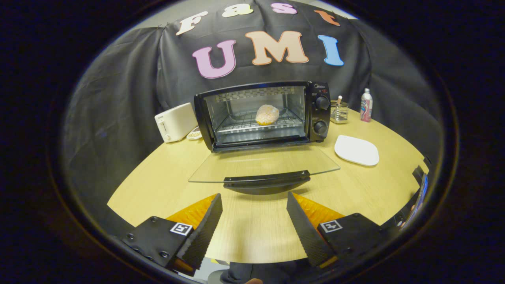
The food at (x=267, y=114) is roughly 6 centimetres across.
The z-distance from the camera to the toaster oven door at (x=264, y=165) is 30 centimetres.
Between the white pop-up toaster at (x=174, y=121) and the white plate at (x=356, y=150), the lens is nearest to the white plate.
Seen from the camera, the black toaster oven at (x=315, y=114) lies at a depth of 29 centimetres.
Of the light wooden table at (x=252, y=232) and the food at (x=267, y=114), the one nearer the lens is the light wooden table.
